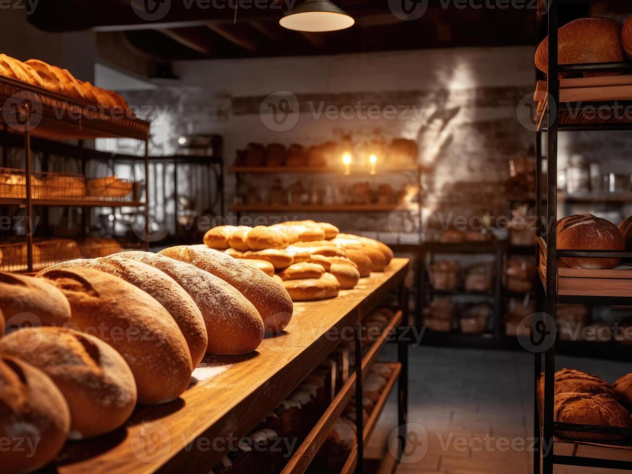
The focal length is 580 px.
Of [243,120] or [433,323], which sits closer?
[433,323]

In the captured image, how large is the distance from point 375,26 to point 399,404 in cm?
435

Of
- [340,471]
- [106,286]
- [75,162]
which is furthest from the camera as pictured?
[75,162]

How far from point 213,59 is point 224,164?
4.26 ft

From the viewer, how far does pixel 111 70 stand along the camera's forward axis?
262 inches

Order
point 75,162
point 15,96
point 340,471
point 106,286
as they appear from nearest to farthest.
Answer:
point 106,286, point 340,471, point 15,96, point 75,162

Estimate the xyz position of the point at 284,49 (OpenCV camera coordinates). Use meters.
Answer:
(-0.38, -2.22, 6.85)

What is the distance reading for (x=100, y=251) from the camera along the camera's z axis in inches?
173

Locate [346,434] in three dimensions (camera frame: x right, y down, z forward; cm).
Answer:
(12, 76, 224)

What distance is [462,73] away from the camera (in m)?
6.48

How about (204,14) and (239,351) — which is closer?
(239,351)

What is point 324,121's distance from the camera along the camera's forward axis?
22.7 feet

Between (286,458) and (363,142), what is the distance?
219 inches

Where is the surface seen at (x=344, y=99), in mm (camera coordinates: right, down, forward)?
(337, -1622, 6857)

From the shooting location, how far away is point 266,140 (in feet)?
23.3

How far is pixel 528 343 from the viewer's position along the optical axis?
5722mm

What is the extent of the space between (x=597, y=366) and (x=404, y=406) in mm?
2548

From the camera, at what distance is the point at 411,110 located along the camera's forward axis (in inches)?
262

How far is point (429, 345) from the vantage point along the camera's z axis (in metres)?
6.15

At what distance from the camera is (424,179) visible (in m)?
6.62

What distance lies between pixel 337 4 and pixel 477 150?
2.55 metres

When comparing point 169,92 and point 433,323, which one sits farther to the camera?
point 169,92

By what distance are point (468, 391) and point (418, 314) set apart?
5.43ft
